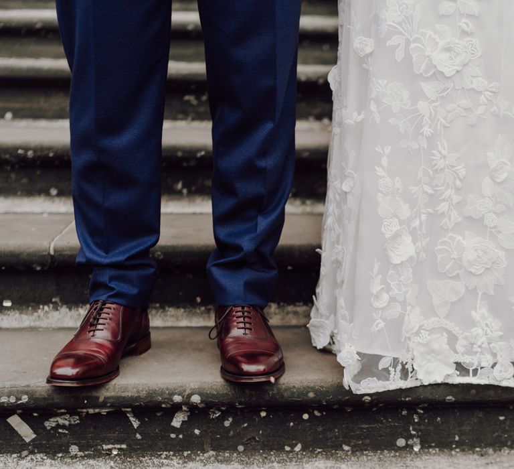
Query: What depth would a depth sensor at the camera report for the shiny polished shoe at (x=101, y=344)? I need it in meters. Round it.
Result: roughly 1.3 m
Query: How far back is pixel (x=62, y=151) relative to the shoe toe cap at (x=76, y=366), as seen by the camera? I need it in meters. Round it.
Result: roughly 0.5 m
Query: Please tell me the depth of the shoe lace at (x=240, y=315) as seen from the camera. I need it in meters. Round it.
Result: roughly 1.4 m
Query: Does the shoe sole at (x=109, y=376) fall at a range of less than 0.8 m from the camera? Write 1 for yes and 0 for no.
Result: 0
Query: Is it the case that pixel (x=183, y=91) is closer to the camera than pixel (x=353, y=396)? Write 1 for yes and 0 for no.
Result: 0
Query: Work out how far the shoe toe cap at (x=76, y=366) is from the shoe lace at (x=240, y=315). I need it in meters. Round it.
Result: roughly 0.3 m
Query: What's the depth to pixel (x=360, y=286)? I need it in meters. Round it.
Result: roughly 1.3 m
